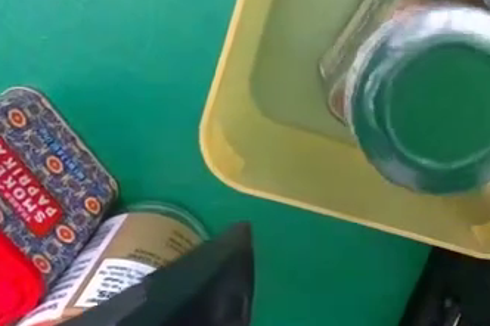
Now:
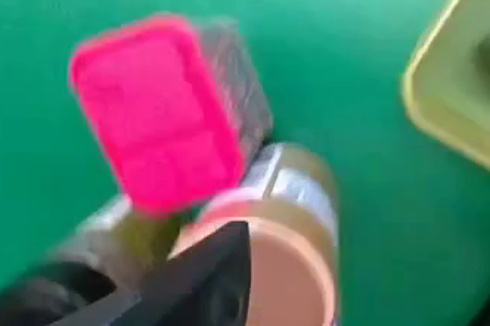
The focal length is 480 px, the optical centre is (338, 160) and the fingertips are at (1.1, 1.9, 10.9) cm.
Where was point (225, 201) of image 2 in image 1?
[22, 325]
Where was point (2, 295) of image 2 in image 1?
out of view
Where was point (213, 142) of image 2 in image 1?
out of view
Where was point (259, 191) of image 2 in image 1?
[59, 307]
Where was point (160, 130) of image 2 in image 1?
out of view
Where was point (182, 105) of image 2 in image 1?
out of view
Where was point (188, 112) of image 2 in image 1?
out of view
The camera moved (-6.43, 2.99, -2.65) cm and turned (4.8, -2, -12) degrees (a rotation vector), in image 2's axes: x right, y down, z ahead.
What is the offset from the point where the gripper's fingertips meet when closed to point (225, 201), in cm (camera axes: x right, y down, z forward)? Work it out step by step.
Same point in image 1: (22, 325)
Lens distortion: small
Corrected for the turn = (22, 325) rotated by (-4.8, 2, 12) degrees = (6, 298)
Parallax in x = 6 − 225 = -219 px
Pixels from centre = 6 − 338 = -332 px
Depth = (focal length × move right − pixels from centre × move ahead) ÷ parallax = (480 × (-6.43) − (-332) × (-2.65)) ÷ (-219) = (-3086.4 − 879.8) ÷ (-219) = -3966.2 ÷ (-219) = 18.1 cm
Right of the camera = (x − centre x) × depth ÷ focal length = (225 − 338) × 18.1 ÷ 480 = -4.3 cm
Down from the camera = (y − centre y) × depth ÷ focal length = (201 − 160) × 18.1 ÷ 480 = 1.5 cm
From the fingertips = (right, down, depth) − fingertips = (-4.3, 1.5, 18.1) − (1.1, 1.9, 10.9) = (-5.4, -0.4, 7.2) cm
If I closed now, would that point be between the fingertips? no
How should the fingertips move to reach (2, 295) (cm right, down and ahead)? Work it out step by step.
Same point in image 1: out of view, so can't triangulate
Depth ≈ 16.9 cm
Right of the camera ≈ -12.0 cm
Down from the camera ≈ 4.8 cm
From the fingertips = (right, down, depth) − fingertips = (-12.0, 4.8, 16.9) − (1.1, 1.9, 10.9) = (-13.1, 2.9, 6.0) cm
If I closed now, would that point be between the fingertips? no
